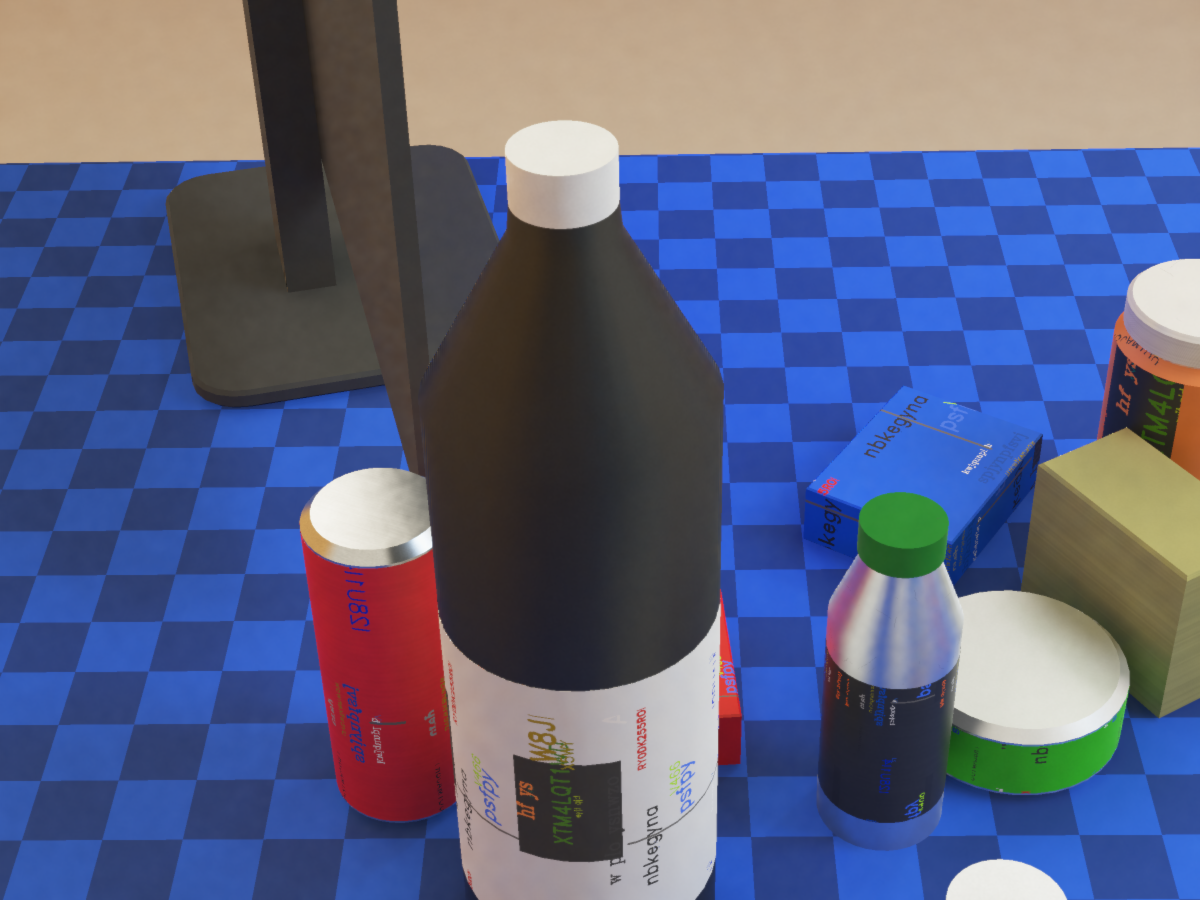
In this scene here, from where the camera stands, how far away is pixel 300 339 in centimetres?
100.2

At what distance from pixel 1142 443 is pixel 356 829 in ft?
1.138

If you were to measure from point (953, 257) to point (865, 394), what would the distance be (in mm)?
136

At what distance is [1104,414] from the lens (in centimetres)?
84.4

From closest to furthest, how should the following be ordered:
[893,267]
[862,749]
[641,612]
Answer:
[641,612] → [862,749] → [893,267]

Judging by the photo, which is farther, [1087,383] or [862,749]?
[1087,383]

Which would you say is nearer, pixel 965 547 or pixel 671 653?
pixel 671 653

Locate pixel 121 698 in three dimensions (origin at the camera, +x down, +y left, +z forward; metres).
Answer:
(0.100, 0.193, 0.817)

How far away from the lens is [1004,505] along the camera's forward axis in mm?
882

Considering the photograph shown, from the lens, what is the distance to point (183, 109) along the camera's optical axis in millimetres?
2988

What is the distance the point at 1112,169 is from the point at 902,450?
33.4 centimetres

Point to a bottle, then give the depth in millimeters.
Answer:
[890, 678], 691 millimeters

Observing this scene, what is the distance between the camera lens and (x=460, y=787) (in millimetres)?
655

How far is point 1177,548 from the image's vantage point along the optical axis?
762mm

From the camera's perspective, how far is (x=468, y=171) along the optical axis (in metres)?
1.132

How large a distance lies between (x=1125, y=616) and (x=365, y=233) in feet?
1.119

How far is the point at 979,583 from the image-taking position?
2.823ft

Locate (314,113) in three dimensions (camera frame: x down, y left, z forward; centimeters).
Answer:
(-16.3, 13.9, 98.1)
